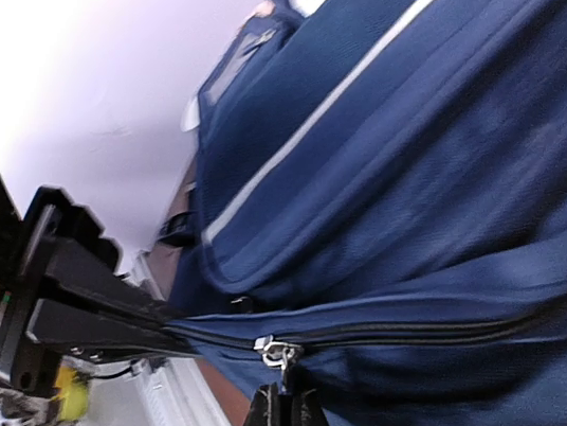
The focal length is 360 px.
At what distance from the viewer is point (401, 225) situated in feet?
0.318

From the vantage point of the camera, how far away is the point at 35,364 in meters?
0.128

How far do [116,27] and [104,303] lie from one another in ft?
2.066

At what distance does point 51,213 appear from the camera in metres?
0.155

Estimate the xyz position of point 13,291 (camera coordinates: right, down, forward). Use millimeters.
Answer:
(-120, 35, 125)

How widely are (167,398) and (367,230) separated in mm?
420

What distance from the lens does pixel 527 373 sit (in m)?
0.066

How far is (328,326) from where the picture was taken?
93 mm

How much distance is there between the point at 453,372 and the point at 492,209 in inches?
1.66

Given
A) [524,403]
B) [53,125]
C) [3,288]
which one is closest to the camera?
[524,403]

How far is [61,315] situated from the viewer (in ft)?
0.413

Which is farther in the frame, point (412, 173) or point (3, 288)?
point (3, 288)

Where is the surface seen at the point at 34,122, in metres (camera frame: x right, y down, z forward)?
(-0.457, -0.165, 0.533)

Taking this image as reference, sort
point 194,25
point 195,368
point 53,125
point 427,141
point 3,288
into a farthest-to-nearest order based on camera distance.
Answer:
point 194,25
point 53,125
point 195,368
point 3,288
point 427,141

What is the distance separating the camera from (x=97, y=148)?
609 mm

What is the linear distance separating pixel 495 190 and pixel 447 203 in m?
0.014

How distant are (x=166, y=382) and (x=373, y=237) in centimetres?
42.7

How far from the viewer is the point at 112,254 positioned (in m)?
0.198

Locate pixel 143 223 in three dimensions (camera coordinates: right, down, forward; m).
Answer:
(-0.282, 0.021, 0.686)

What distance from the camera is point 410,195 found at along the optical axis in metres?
0.095

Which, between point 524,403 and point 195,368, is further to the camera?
point 195,368

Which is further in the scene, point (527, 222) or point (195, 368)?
point (195, 368)
